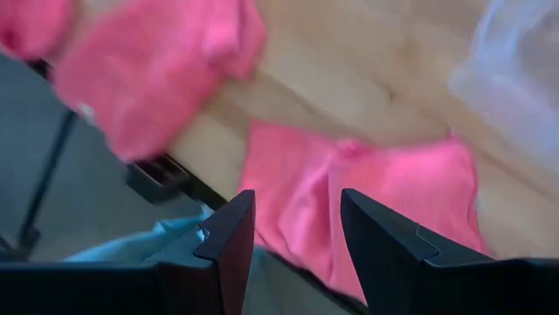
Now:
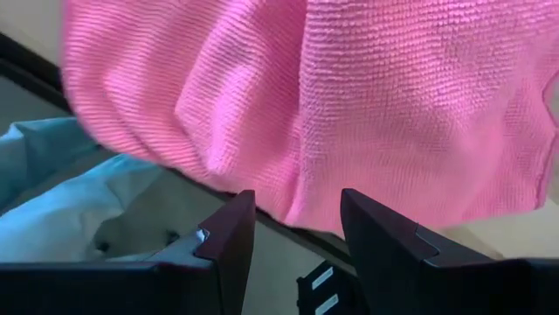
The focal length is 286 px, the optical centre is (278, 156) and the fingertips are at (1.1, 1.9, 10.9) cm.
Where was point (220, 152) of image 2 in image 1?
[297, 245]
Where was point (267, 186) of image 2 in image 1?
[320, 266]
